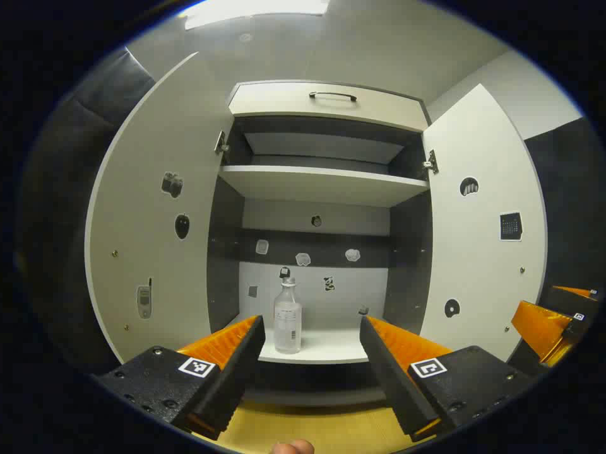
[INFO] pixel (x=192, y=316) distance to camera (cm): 27
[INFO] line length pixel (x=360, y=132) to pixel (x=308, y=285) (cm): 51
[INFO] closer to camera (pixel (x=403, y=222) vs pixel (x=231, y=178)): pixel (x=231, y=178)
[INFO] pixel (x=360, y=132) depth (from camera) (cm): 44
